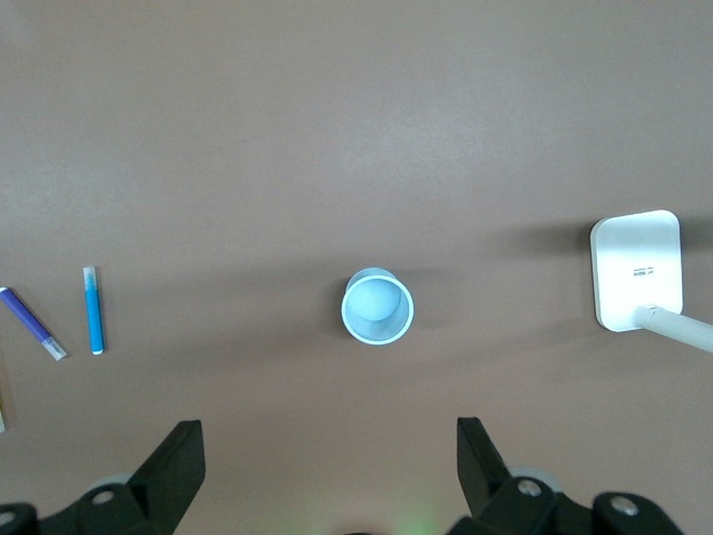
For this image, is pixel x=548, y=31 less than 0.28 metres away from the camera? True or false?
False.

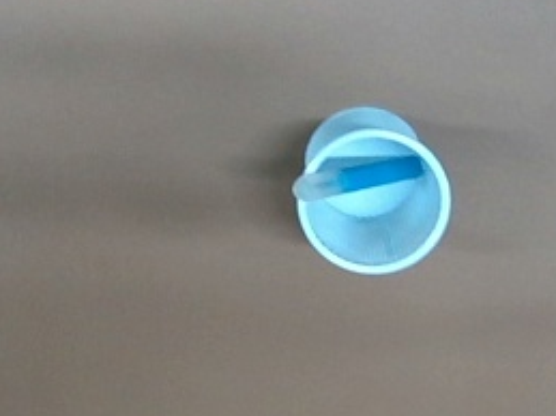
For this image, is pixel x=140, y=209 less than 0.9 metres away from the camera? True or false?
True.

